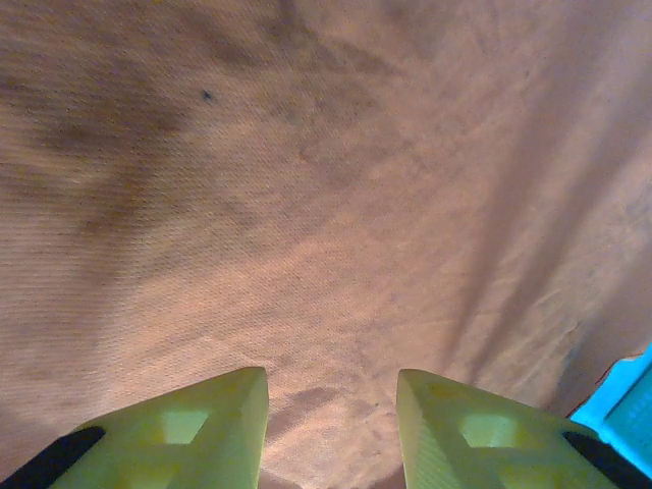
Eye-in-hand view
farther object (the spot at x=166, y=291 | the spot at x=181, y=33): spot at x=166, y=291
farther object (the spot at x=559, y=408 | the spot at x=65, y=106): spot at x=559, y=408
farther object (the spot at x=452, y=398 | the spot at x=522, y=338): spot at x=522, y=338
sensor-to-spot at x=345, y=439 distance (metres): 0.219
